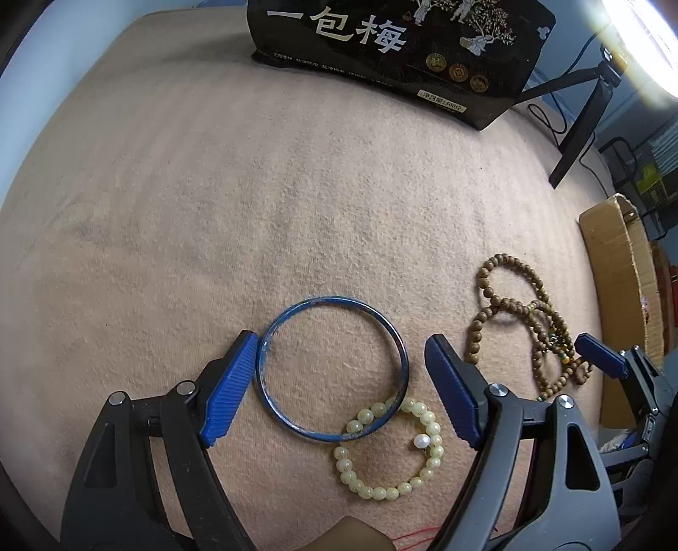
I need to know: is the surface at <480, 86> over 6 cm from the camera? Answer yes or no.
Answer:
yes
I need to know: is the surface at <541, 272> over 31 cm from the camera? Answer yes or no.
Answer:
no
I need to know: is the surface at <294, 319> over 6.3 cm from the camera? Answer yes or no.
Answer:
yes
